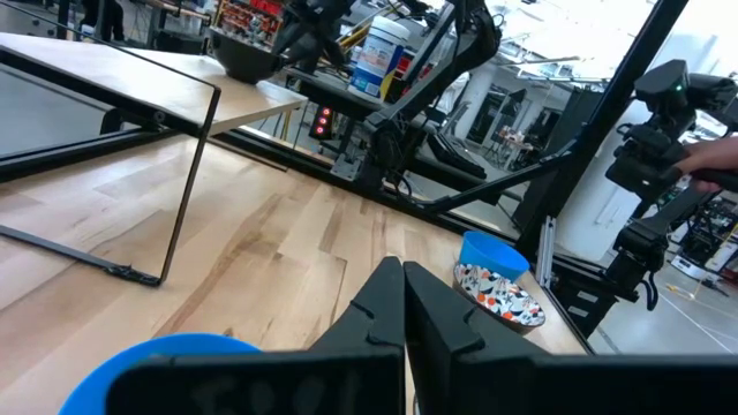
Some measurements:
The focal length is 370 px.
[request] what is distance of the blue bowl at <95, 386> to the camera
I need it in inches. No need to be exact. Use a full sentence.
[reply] The range from the camera to the blue bowl at <95, 386> is 7 inches.
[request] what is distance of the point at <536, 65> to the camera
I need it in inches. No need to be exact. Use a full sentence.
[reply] The range from the camera to the point at <536, 65> is 150 inches.
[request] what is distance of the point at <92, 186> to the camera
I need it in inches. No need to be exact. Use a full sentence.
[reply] The range from the camera to the point at <92, 186> is 19 inches.
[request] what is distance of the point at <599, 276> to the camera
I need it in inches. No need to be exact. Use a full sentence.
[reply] The range from the camera to the point at <599, 276> is 30 inches.
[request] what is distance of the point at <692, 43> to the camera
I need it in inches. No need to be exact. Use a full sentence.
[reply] The range from the camera to the point at <692, 43> is 102 inches.
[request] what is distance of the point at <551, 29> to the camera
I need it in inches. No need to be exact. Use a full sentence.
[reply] The range from the camera to the point at <551, 29> is 144 inches.
